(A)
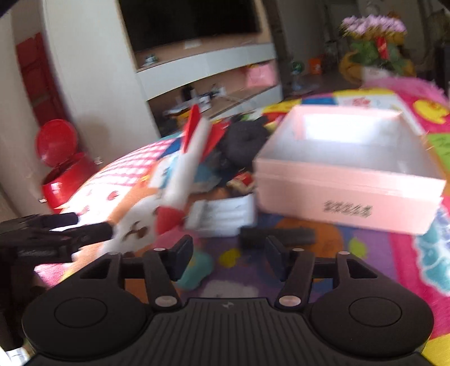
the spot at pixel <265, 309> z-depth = 53 millimeters
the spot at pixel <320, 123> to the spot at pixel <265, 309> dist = 342 millimeters
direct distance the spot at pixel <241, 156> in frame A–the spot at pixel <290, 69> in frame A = 2702 millimeters
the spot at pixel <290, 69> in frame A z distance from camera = 2358 millimeters
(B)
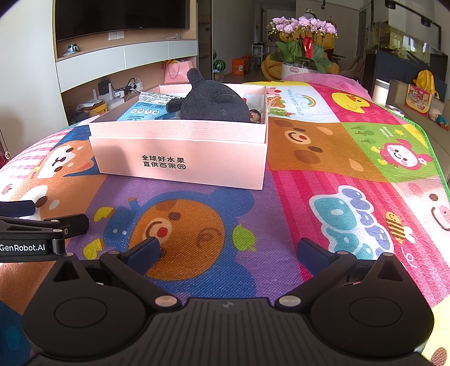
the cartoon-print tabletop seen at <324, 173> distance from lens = 236 millimeters
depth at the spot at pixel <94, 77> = 1021 millimeters
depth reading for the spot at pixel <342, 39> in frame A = 3790 millimeters
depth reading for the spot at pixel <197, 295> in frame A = 173 millimeters
